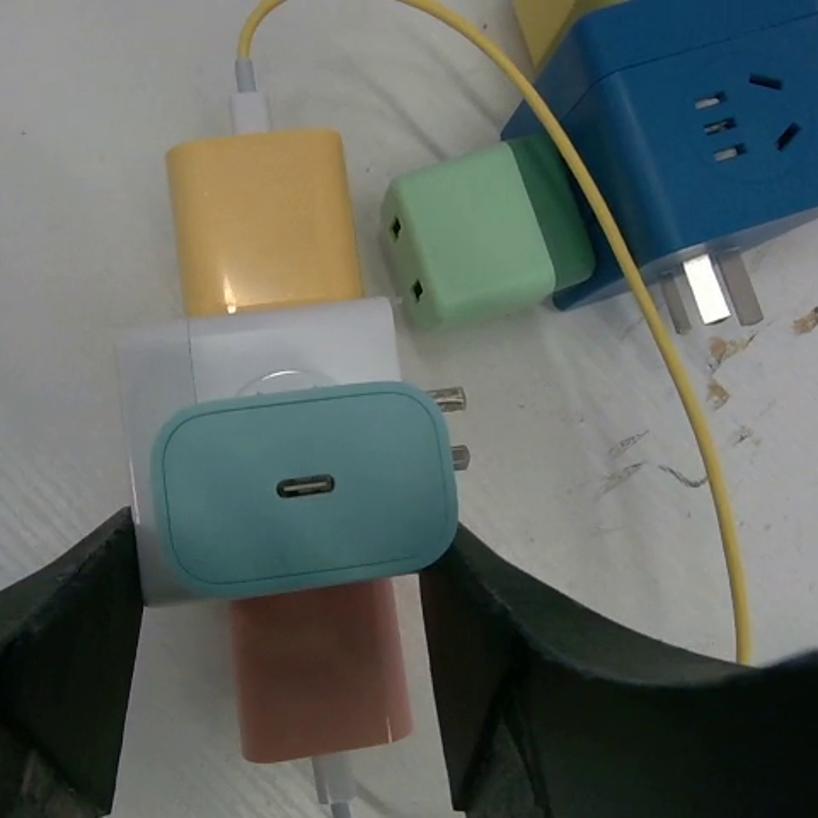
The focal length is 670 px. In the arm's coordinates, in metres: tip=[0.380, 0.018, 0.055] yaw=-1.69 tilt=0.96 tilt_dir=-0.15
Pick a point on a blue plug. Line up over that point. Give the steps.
Blue plug: pixel (709, 115)
Where the gripper would land: (287, 524)
Offset right in the image ≈ 0.093 m
Offset up in the image ≈ 0.091 m
Image right, in the arm's axes = (cos(yaw), sin(yaw)) = (cos(-1.69), sin(-1.69)) = (-0.119, -0.993)
Image up, in the arm's axes = (-sin(yaw), cos(yaw)) = (0.993, -0.119)
Move = offset right × image right + offset up × image up = 0.093 × (-0.119, -0.993) + 0.091 × (0.993, -0.119) = (0.079, -0.103) m
Target = tip + move = (0.380, 0.018) + (0.079, -0.103) = (0.459, -0.085) m
Distance to move = √(0.079² + (-0.103)²) = 0.130 m
Lined up to begin with (within 0.02 m)? 0.130 ≥ 0.02, so no
